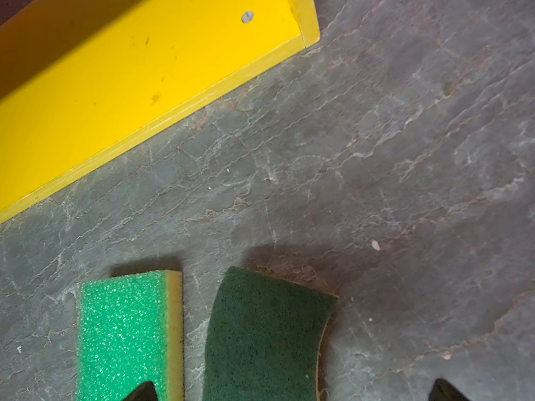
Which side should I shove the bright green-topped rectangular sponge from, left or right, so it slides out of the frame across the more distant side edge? left
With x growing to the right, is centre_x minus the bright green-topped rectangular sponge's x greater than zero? yes
